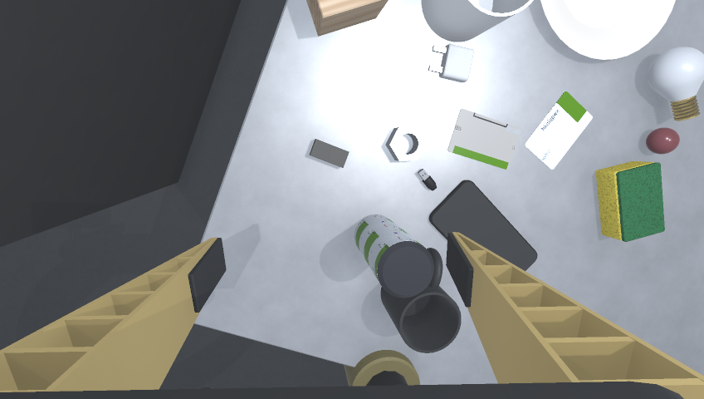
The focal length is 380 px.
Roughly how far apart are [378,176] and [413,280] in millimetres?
157

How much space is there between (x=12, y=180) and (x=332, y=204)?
382 mm

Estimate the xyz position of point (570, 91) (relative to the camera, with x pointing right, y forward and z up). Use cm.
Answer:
(27.7, 48.1, 13.7)

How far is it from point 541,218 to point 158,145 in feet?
2.75

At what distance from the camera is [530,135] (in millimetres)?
482

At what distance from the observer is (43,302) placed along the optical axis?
121.5 cm

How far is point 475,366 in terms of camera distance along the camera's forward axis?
0.52 m

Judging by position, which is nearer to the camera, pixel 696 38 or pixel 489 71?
pixel 489 71

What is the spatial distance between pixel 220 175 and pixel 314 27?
91.4 cm

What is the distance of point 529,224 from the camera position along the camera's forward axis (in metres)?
0.50

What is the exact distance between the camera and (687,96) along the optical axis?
0.46 metres

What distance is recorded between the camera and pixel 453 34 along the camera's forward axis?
0.42 metres

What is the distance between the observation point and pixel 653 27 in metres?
0.47

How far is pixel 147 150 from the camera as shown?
0.85 meters

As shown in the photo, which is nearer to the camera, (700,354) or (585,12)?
(585,12)

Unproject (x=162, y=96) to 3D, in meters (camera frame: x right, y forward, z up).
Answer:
(-0.411, 0.824, 0.222)

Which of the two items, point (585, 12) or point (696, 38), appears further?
point (696, 38)
